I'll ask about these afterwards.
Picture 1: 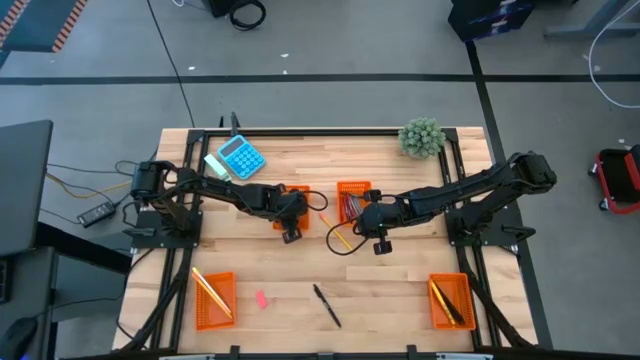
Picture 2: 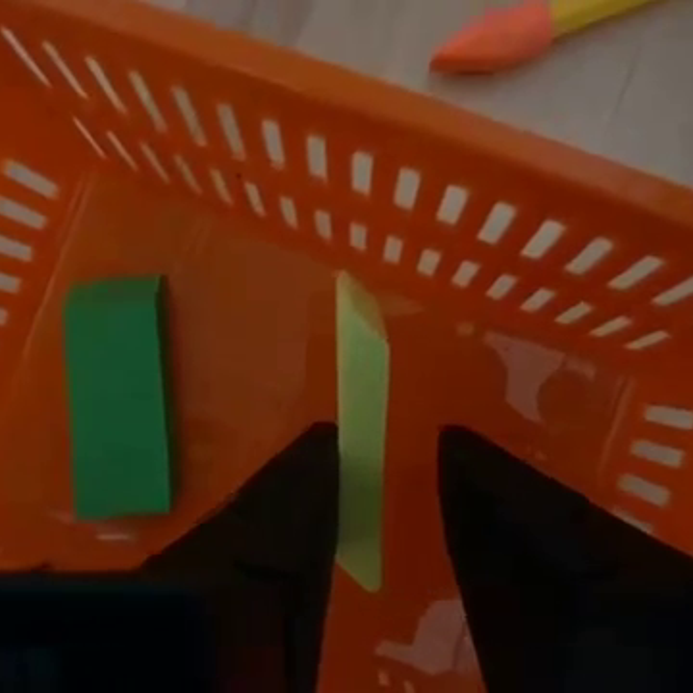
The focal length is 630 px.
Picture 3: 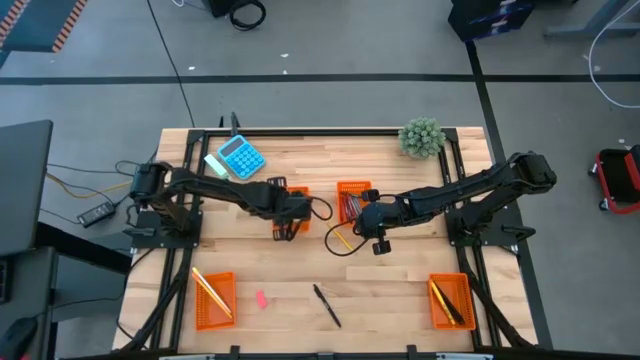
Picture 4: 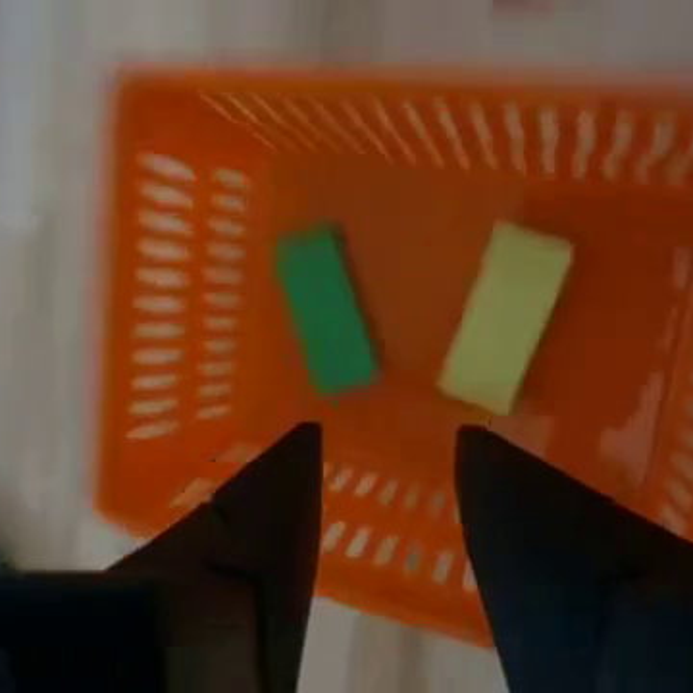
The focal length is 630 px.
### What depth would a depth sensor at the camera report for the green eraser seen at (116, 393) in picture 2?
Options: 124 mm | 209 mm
124 mm

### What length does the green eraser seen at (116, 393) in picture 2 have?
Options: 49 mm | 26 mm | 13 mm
49 mm

